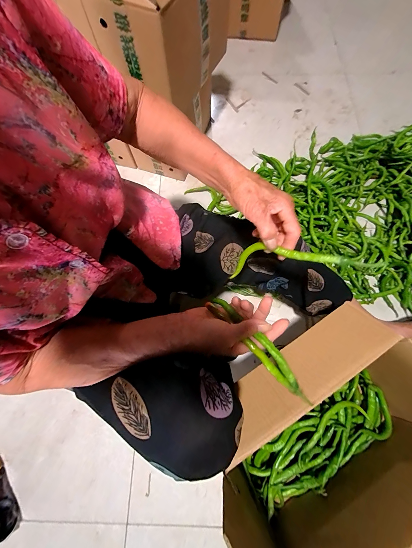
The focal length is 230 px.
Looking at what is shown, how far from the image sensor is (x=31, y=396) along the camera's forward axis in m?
0.671

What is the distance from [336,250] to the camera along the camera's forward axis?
747 mm

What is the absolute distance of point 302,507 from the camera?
0.459 metres

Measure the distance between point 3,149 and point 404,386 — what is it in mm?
689

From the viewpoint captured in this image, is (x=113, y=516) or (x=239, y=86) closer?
(x=113, y=516)

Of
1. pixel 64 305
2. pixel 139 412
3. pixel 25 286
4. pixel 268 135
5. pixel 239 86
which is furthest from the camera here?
pixel 239 86

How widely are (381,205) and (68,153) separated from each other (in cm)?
98.9

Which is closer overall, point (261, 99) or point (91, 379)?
point (91, 379)

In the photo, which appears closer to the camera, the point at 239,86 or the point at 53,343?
the point at 53,343

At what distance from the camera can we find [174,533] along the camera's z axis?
0.595m

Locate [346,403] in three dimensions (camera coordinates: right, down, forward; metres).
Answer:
(0.299, 0.274, 0.495)

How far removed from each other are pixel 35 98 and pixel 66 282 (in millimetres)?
184

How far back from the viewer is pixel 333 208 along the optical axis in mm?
788

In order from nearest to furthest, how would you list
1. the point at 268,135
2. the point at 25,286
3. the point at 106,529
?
the point at 25,286 → the point at 106,529 → the point at 268,135

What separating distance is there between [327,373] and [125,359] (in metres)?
0.316

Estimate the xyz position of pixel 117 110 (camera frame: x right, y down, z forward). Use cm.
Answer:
(-11.9, -22.1, 30.9)

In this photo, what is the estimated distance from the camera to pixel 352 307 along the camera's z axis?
1.446 ft

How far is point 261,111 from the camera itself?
981 millimetres

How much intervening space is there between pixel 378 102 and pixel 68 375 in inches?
57.18

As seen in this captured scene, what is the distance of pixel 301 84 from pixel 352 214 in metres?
0.711

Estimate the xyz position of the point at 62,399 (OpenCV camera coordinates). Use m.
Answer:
(-0.409, 0.357, 0.672)

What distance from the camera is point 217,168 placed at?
0.329 m

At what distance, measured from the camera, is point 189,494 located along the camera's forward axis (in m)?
0.597
